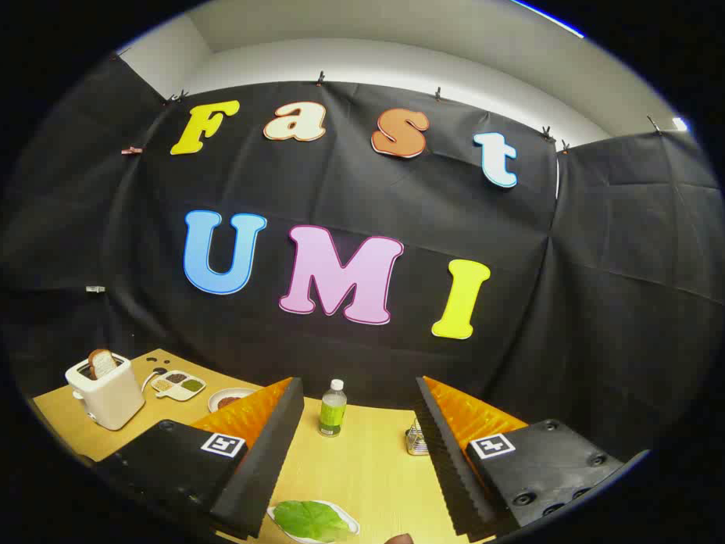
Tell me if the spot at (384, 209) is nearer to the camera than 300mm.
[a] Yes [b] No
b
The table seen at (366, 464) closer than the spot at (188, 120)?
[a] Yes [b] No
a
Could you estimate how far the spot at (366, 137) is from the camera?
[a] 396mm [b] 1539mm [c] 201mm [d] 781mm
d
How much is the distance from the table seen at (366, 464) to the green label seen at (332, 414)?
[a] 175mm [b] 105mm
a
